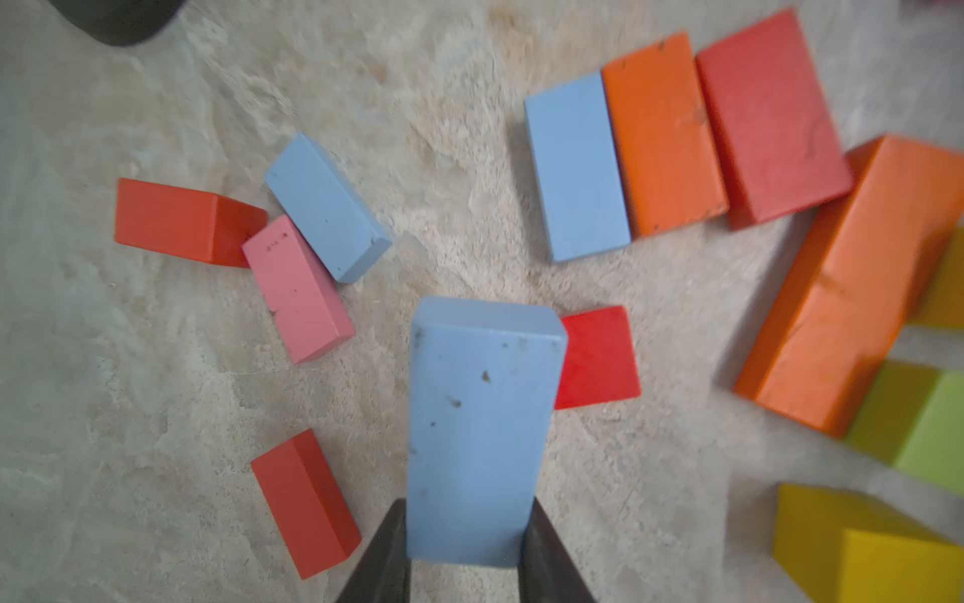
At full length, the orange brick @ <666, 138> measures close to six centimetres.
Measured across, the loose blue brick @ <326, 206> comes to three centimetres.
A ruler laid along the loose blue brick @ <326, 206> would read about six centimetres.
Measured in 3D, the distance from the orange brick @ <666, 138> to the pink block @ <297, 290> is sixteen centimetres.
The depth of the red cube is eleven centimetres.
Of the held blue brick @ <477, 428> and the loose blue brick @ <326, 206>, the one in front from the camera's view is the held blue brick.
